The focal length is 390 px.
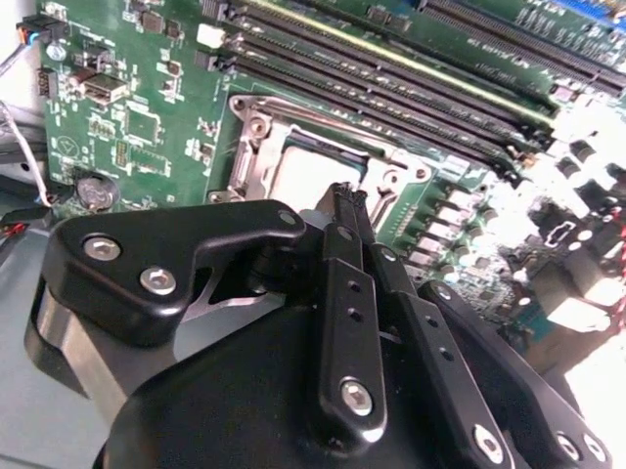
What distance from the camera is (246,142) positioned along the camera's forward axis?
187mm

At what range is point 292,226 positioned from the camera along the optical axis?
11.1 centimetres

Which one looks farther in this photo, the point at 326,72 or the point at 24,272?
the point at 24,272

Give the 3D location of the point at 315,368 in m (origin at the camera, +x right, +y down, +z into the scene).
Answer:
(0.001, 0.024, 0.068)

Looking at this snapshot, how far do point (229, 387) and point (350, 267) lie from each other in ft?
0.150

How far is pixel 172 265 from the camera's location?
7.7 centimetres

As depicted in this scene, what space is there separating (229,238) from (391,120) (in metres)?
0.112

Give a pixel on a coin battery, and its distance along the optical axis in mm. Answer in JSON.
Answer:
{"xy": [92, 191], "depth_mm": 216}

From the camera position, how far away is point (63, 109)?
0.644 ft

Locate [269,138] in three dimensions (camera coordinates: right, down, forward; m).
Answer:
(-0.020, -0.045, 0.183)

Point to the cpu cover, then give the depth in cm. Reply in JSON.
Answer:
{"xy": [259, 137], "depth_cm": 18.5}

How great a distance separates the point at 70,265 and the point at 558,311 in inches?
8.45

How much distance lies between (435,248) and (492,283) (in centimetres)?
4.8

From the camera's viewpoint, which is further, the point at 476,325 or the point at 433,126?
the point at 433,126

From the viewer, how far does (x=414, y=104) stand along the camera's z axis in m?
0.169

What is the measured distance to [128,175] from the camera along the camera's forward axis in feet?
0.704

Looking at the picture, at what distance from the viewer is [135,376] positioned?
0.213 feet

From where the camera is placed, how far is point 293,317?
8.4 centimetres

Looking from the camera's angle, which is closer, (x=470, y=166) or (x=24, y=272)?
(x=470, y=166)
